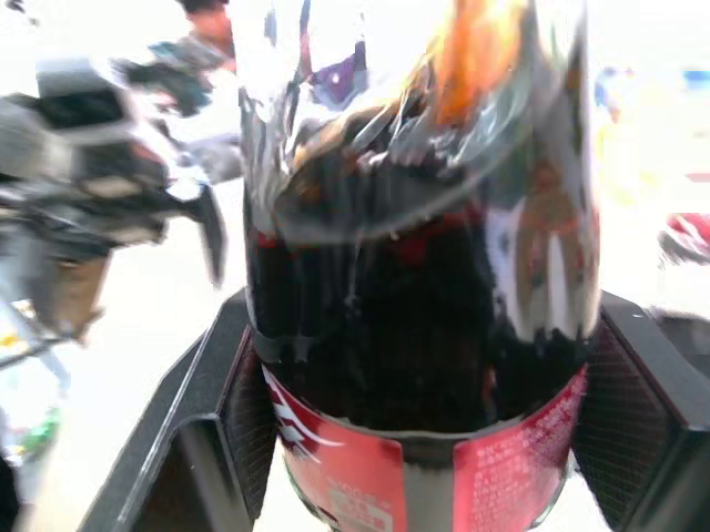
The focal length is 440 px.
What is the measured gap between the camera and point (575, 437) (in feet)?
0.237

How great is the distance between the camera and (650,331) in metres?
0.065

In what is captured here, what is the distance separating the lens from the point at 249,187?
6.1 cm

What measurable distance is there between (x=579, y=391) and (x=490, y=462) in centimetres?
1.8

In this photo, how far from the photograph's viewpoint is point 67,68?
0.564ft

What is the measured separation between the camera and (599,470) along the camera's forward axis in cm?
6.7

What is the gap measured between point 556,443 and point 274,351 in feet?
0.141

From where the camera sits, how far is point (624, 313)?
69 mm

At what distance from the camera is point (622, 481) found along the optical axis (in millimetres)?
62

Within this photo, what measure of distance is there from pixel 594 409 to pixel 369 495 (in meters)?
0.037

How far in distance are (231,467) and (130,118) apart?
6.81 inches

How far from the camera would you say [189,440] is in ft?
0.184

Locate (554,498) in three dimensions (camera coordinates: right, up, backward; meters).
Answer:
(0.033, -0.038, -0.071)

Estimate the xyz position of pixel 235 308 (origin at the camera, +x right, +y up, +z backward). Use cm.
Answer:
(-1.9, -0.7, -7.3)

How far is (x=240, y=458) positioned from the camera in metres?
0.061

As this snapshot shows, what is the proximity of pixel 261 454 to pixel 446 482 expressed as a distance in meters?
0.028

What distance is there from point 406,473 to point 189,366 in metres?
0.034

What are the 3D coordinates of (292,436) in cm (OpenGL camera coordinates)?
(-0.9, -2.6, -6.6)
